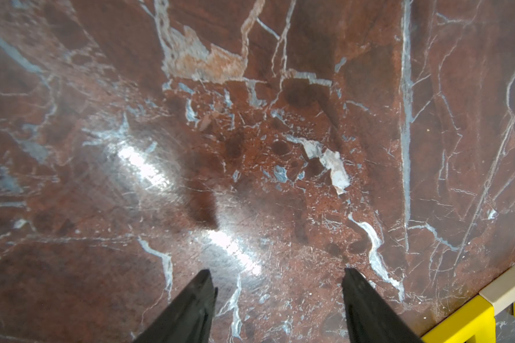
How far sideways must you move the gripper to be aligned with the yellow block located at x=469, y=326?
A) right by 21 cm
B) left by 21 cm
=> A
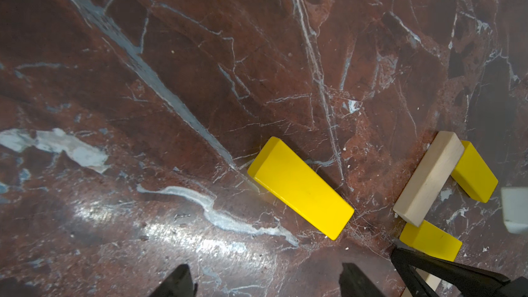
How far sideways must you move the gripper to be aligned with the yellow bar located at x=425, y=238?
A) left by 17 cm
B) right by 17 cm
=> B
